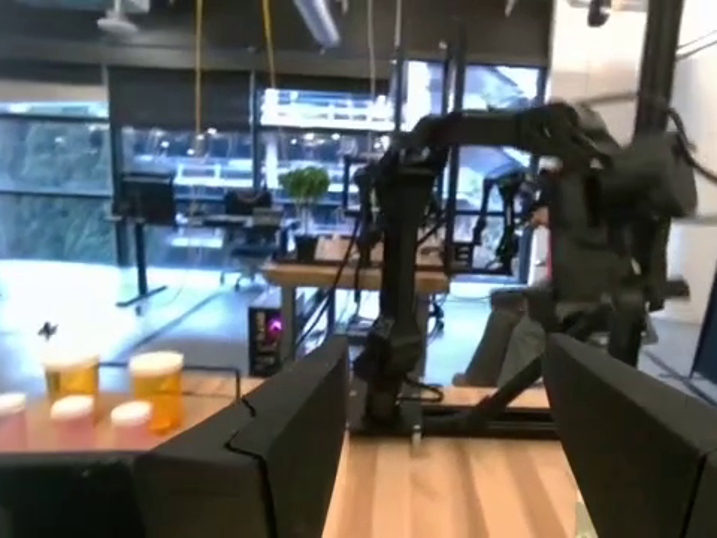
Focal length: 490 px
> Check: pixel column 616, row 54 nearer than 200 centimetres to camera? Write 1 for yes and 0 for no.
0
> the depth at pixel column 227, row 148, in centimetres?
Maybe 431.6 centimetres.
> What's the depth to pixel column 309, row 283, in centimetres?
Roughly 202.0 centimetres.
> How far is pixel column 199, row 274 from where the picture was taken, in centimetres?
About 446.0 centimetres.
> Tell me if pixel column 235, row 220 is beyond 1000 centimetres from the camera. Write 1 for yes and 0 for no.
0
